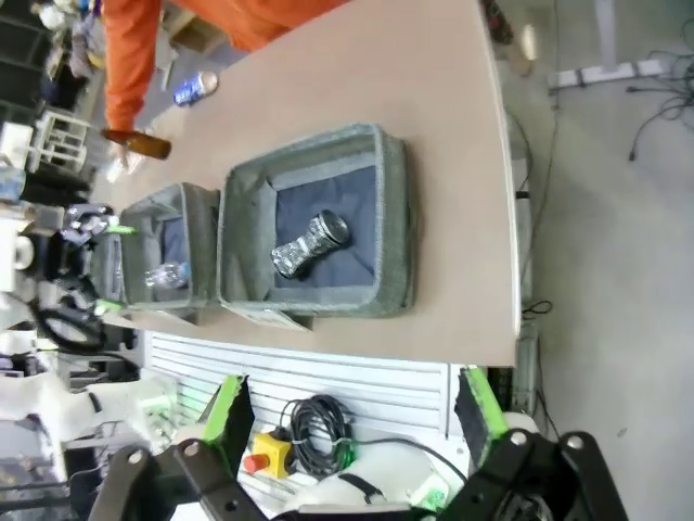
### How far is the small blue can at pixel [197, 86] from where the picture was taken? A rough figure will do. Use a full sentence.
The distance between the lens and the small blue can at pixel [197, 86] is 773mm.

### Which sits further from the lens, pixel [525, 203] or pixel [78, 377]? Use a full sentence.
Ranking pixel [78, 377] and pixel [525, 203] by depth, the farther comes out as pixel [78, 377].

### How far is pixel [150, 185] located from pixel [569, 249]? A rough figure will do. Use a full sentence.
Measured point to point, pixel [150, 185] and pixel [569, 249] are 1279mm apart.

